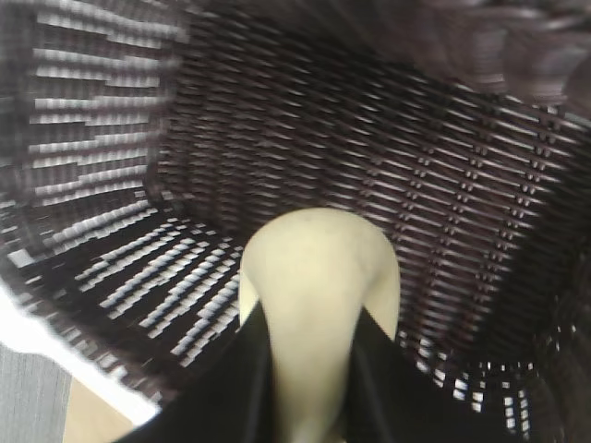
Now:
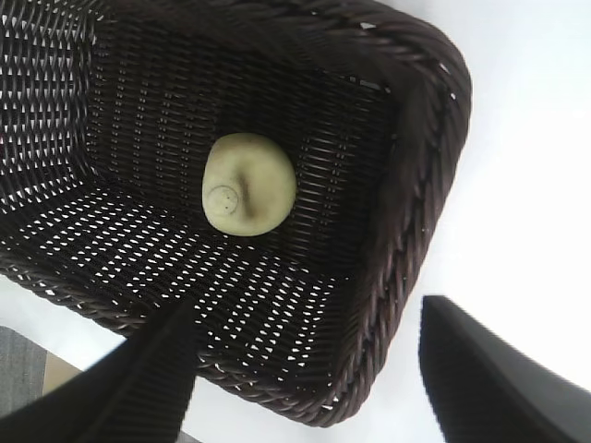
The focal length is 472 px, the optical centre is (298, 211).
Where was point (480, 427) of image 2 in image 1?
on the gripper
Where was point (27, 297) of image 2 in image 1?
hidden
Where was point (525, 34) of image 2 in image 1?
out of view
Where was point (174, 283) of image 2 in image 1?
hidden
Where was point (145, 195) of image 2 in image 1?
[229, 234]
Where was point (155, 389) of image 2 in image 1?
on the gripper
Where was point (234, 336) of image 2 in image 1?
out of view
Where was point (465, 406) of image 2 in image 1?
on the gripper
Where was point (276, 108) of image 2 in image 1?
[426, 141]
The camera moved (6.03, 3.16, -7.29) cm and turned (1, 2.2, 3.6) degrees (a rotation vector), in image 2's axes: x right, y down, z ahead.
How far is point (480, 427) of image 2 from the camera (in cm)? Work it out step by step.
In image 1: it moves with the camera, so can't triangulate
Depth by eye ≈ 8.7 cm
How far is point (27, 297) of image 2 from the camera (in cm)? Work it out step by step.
In image 1: hidden, so can't triangulate
Depth by eye ≈ 42.0 cm
